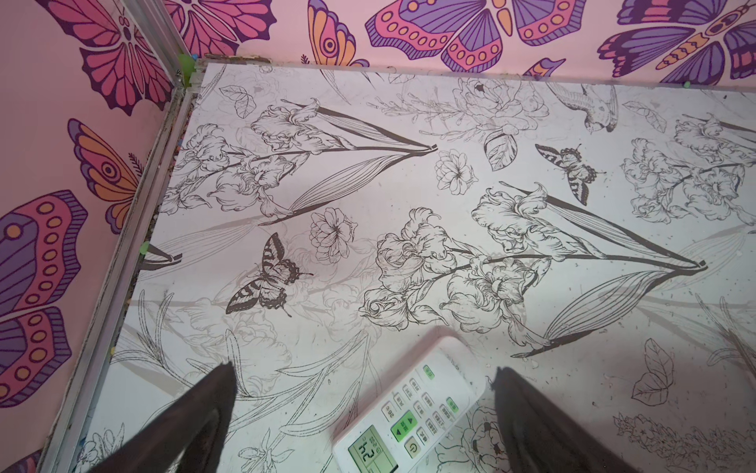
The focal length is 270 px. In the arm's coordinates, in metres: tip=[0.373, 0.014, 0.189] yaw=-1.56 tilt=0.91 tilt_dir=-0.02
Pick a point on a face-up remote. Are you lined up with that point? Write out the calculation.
Face-up remote: pixel (384, 444)
Going straight down, the gripper lands at: (352, 372)
Gap right in the picture ≈ 0.027 m
Gap up in the picture ≈ -0.050 m
Picture right, in the arm's axes = (cos(yaw), sin(yaw)) = (cos(-1.56), sin(-1.56)) = (0.011, -1.000)
Picture up, in the arm's axes = (-sin(yaw), cos(yaw)) = (1.000, 0.011)
Move = gap right × picture right + gap up × picture up = 0.027 × (0.011, -1.000) + (-0.050) × (1.000, 0.011) = (-0.050, -0.028) m
New position = tip + move = (0.373, 0.014) + (-0.050, -0.028) = (0.323, -0.014) m
Distance to move = √((-0.050)² + (-0.028)²) = 0.057 m
Lined up (within 0.02 m)? 0.057 ≥ 0.02, so no
